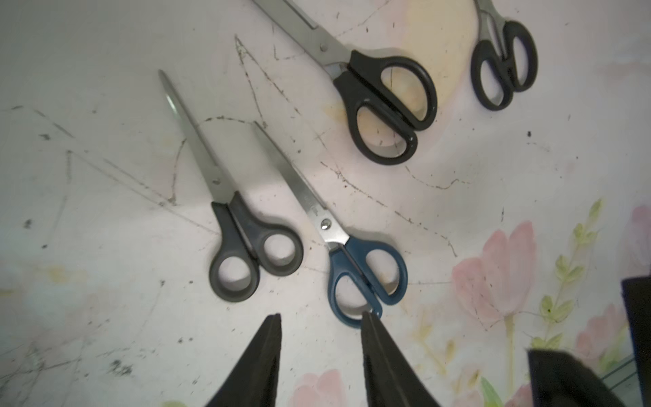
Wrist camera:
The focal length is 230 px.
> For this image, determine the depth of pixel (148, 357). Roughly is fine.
6 inches
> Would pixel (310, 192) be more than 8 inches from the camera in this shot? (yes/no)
no
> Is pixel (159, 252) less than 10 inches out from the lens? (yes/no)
yes
